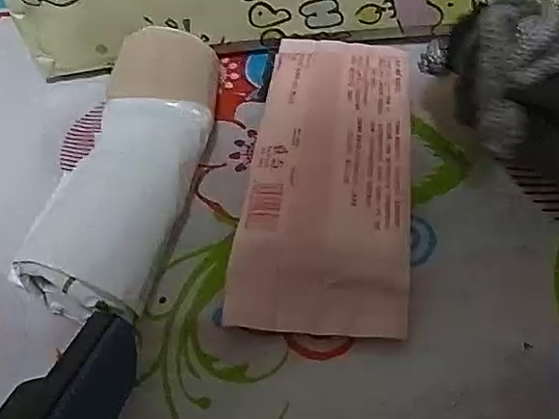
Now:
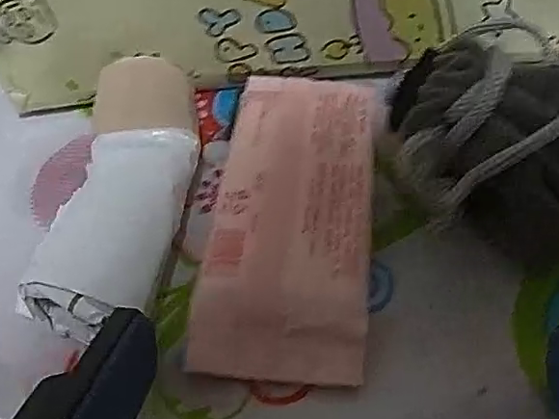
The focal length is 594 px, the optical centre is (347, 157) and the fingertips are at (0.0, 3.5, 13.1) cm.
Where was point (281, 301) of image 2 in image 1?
[321, 255]
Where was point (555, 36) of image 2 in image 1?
out of view
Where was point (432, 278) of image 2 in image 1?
[474, 233]
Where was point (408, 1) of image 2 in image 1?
out of view
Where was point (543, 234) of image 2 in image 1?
out of view
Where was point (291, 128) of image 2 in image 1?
[327, 86]
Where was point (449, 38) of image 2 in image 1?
[481, 3]
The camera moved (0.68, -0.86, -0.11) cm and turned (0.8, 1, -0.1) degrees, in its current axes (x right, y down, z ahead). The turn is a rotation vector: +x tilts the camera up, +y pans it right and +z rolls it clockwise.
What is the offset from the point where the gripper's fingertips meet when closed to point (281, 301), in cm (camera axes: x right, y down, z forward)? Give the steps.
In image 1: (321, 255)
Lens distortion: small
Corrected for the turn = (321, 255) rotated by (-0.8, -1, 0.1) degrees = (310, 264)
Parallax in y = 264 - 301 = -37 px
Pixels from centre = 264 - 157 = 107 px
Depth = (focal length · move down - pixels from centre · move ahead) / parallax = (594 · (-0.86) - 107 · (-0.11)) / (-37) = (-510.84 - (-11.77)) / (-37) = -499.07 / (-37) = 13.5 cm
Right of the camera = (x - centre x) · depth / focal length = (281 - 347) · 13.5 / 594 = -1.5 cm
Down from the camera = (y - centre y) · depth / focal length = (301 - 157) · 13.5 / 594 = 3.3 cm
Offset = (right, down, depth) - fingertips = (-1.5, 3.3, 13.5) - (0.0, 3.5, 13.1) = (-1.5, -0.2, 0.4) cm
If I closed now, would that point be between the fingertips? yes
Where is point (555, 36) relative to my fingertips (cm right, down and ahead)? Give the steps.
In image 1: out of view, so can't triangulate
Depth by eye ≈ 18.8 cm
Right of the camera ≈ 7.0 cm
Down from the camera ≈ -4.1 cm
Offset = (right, down, depth) - fingertips = (7.0, -4.1, 18.8) - (0.0, 3.5, 13.1) = (7.0, -7.6, 5.7) cm
If I closed now, would that point be between the fingertips? no
